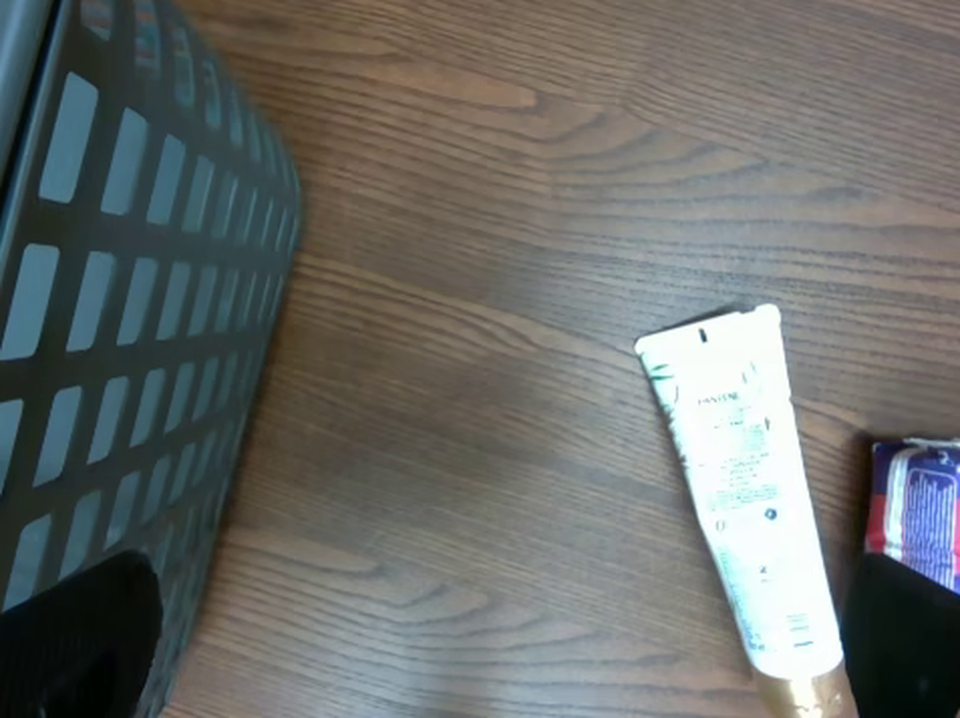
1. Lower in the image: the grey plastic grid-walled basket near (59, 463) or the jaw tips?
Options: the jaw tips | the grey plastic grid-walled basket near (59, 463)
the jaw tips
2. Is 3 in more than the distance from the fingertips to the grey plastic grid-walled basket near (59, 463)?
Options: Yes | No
No
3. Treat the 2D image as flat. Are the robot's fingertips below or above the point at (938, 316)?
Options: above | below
below
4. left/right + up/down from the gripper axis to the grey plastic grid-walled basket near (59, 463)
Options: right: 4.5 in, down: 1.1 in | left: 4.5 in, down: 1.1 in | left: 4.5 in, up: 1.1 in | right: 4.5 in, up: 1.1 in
left: 4.5 in, down: 1.1 in
